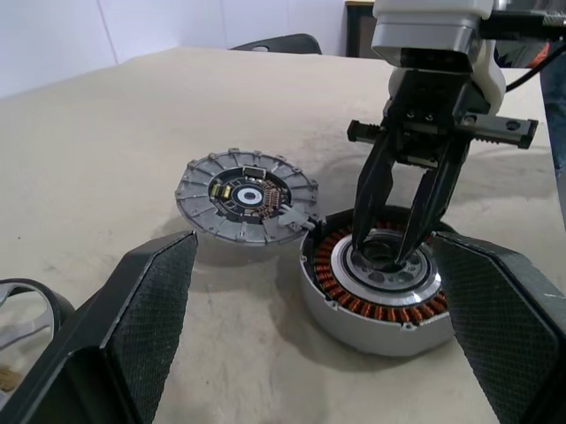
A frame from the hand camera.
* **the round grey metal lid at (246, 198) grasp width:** 8.2 cm
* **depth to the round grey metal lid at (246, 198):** 20.8 cm
